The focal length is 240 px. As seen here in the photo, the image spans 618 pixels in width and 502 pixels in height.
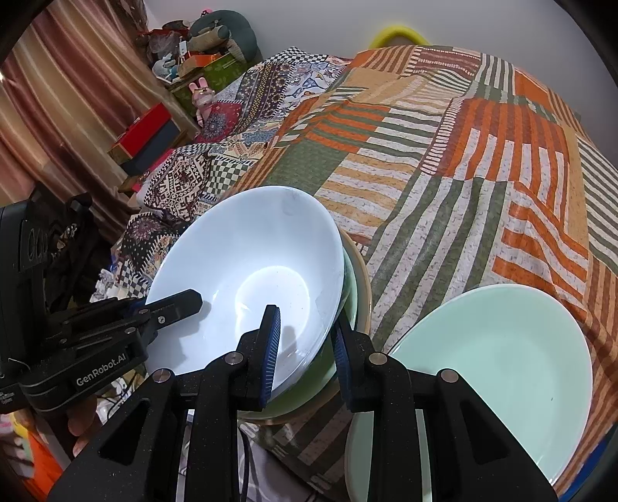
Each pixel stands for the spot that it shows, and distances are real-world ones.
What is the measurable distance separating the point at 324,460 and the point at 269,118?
0.797m

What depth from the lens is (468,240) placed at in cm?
14.6

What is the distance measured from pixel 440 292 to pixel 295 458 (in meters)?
0.155

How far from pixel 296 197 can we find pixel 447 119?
0.801 feet

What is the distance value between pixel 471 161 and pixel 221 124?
785 millimetres

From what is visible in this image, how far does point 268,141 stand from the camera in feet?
1.766

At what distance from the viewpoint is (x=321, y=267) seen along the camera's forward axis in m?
0.135

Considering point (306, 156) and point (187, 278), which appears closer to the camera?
point (187, 278)

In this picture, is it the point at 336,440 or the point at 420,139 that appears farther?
the point at 420,139

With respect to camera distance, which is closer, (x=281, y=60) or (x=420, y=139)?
(x=420, y=139)

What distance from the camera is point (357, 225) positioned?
20.2cm

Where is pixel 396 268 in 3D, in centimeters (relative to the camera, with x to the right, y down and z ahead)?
(7.1, 0.9, 17.1)

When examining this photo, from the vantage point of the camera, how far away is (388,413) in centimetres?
5.1

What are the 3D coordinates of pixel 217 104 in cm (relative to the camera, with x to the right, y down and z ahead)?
(-30.6, -54.9, 69.2)

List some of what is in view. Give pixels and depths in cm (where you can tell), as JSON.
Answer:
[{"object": "bed", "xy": [483, 155], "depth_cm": 18.3}, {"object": "pink toy rabbit", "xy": [201, 93], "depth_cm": 68.7}, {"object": "curtain", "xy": [58, 77]}, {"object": "white bowl", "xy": [251, 286], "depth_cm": 16.9}, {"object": "pale mint plate", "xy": [491, 375], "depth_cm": 10.1}, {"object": "green bowl", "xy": [351, 293], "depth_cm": 11.1}]

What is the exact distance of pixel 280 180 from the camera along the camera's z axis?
26.3cm

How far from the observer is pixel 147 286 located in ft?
1.556

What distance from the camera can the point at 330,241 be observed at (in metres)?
0.122
